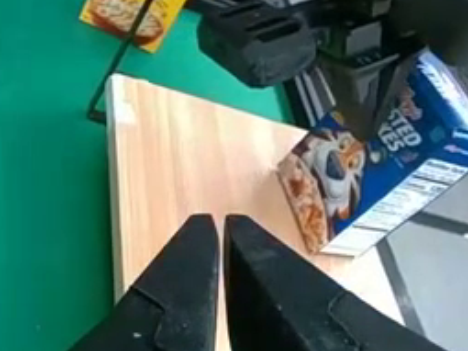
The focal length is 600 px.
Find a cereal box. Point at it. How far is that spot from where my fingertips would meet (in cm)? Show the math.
Where the fingertips would meet: at (234, 252), depth ≈ 10.9 cm
Cereal box: at (390, 173), depth ≈ 34.6 cm
Forward = object depth − fingertip depth = 34.6 − 10.9 = 23.7 cm
Right of the fingertips ≈ 11.3 cm
Down from the fingertips ≈ -0.5 cm
Total distance = √(forward² + right² + down²) = √(23.7² + 11.3² + (-0.5)²) = 26.3 cm
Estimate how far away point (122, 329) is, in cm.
6.5
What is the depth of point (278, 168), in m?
0.431
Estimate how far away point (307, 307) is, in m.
0.071
